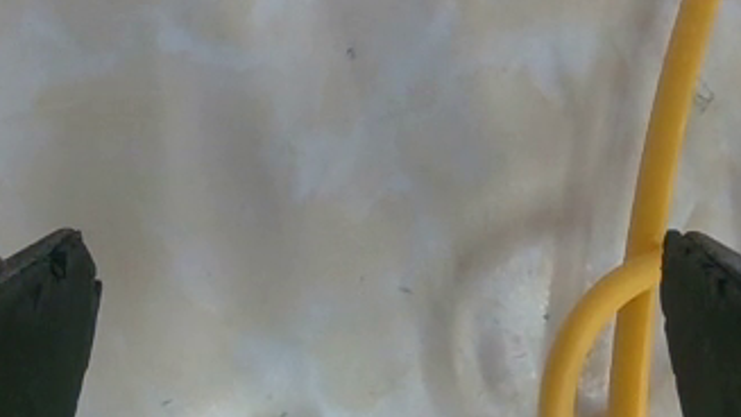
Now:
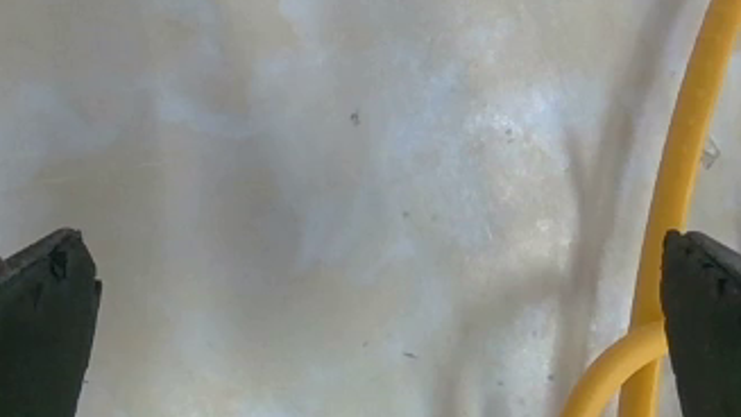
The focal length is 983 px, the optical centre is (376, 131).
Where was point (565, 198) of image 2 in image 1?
[560, 137]
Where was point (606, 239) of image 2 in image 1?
[600, 179]
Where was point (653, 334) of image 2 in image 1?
[647, 267]
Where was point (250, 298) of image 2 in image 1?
[247, 228]
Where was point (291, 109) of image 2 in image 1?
[288, 42]
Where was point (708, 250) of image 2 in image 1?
on the gripper
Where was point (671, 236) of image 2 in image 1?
on the gripper
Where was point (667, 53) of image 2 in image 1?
out of view
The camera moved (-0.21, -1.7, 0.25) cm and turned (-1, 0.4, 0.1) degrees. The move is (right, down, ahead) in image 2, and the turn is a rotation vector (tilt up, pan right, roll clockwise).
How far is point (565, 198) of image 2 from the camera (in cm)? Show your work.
In image 1: (560, 137)
Lens distortion: small
Without the rotation = (560, 137) rotated by (1, -0.4, -0.1) degrees = (553, 120)
Shift in y = 120 - 198 = -78 px
Pixels from centre = 120 - 131 = -11 px
Depth = (focal length × move down - pixels from centre × move ahead) / shift = (983 × (-1.7) - (-11) × 0.25) / (-78) = (-1671.1 - (-2.75)) / (-78) = -1668.35 / (-78) = 21.4 cm
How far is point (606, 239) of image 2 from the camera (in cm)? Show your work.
In image 1: (600, 179)
Lens distortion: small
Without the rotation = (600, 179) rotated by (1, -0.4, -0.1) degrees = (593, 161)
Shift in y = 161 - 239 = -78 px
Pixels from centre = 161 - 131 = 30 px
Depth = (focal length × move down - pixels from centre × move ahead) / shift = (983 × (-1.7) - 30 × 0.25) / (-78) = (-1671.1 - 7.5) / (-78) = -1678.6 / (-78) = 21.5 cm
